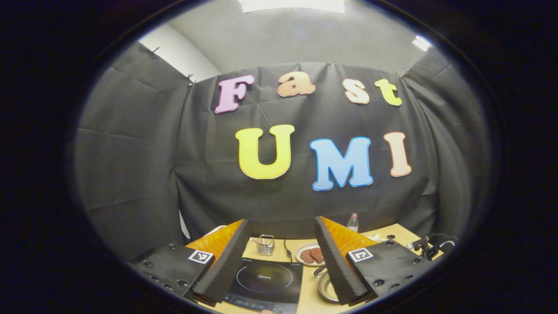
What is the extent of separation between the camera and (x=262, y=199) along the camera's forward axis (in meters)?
0.771

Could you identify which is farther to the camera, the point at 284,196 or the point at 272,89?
the point at 272,89

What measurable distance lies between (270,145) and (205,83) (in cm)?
100.5

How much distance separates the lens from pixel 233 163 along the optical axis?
805mm

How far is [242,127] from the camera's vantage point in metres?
0.852

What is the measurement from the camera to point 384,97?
0.740 metres

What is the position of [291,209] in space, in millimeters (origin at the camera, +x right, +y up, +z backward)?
(73, -327, -747)

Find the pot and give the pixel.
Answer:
[328, 290]

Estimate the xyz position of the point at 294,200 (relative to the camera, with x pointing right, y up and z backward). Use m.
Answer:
(0.089, -0.266, -0.747)

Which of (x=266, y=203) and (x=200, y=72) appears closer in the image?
(x=266, y=203)

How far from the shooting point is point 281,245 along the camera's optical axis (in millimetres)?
665

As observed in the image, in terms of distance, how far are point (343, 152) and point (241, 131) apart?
630 millimetres

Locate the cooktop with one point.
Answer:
[265,279]

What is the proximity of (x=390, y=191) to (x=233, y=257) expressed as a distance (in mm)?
907

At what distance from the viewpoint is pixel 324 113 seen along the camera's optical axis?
31.12 inches

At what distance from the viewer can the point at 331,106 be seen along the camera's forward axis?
2.600ft

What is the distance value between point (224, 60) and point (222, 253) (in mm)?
3444

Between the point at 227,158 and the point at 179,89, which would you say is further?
the point at 179,89

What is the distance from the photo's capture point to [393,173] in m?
0.643
